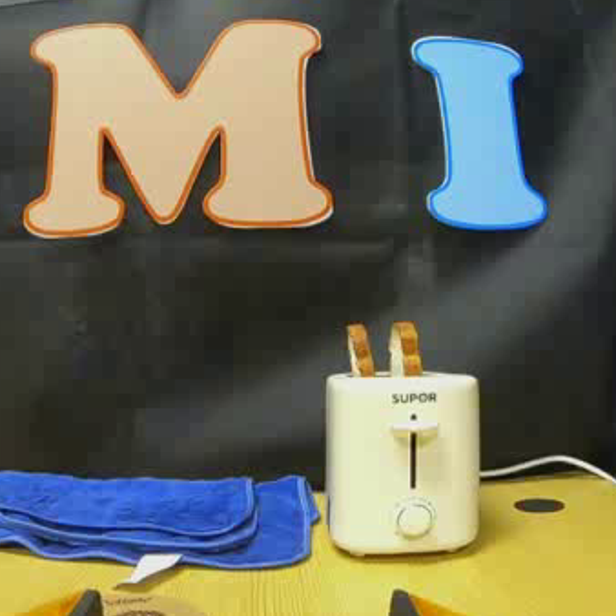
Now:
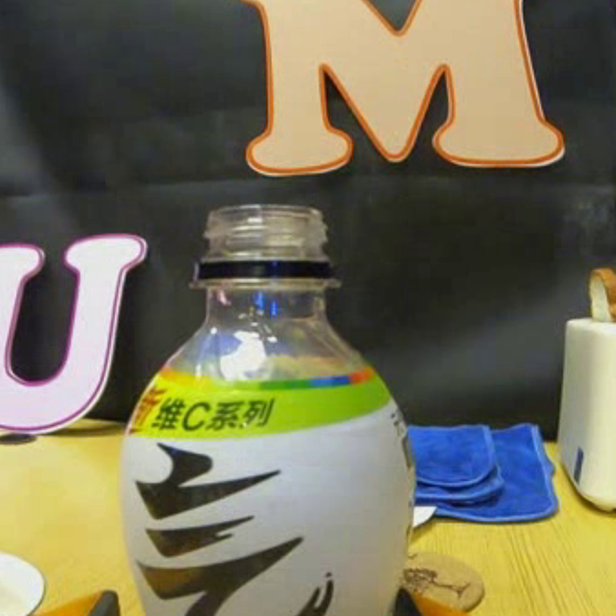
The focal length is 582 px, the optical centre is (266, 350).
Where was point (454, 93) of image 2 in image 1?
[228, 155]
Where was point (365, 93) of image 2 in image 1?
[141, 156]
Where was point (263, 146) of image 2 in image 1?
[40, 209]
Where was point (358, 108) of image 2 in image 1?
[132, 171]
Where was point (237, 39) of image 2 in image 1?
[31, 99]
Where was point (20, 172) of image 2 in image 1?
out of view
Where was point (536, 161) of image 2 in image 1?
[303, 221]
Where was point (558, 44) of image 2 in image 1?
[342, 102]
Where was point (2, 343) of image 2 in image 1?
out of view
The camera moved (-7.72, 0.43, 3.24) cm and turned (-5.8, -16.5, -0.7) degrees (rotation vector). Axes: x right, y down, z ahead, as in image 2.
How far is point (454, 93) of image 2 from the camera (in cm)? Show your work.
In image 1: (228, 155)
Lens distortion: too large to triangulate
Estimated depth ≈ 59.9 cm
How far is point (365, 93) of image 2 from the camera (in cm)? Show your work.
In image 1: (141, 156)
Lens distortion: too large to triangulate
Estimated depth ≈ 62.7 cm
